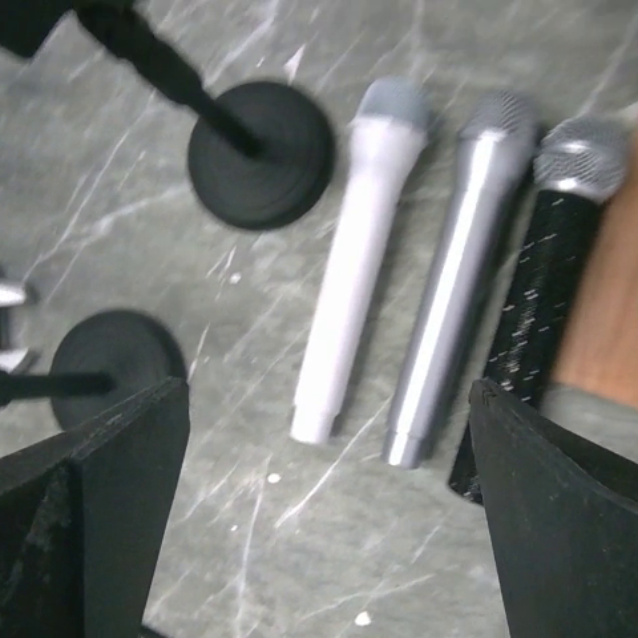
How far is it from the fingertips to the white shaft seen at 386,145?
(1) 0.239 metres
(2) 0.111 metres
(3) 1.118 metres
(4) 0.517 metres
Answer: (1) 0.239 metres
How far is it from the fingertips to the silver microphone seen at 500,132?
(1) 0.060 metres
(2) 0.120 metres
(3) 0.242 metres
Answer: (3) 0.242 metres
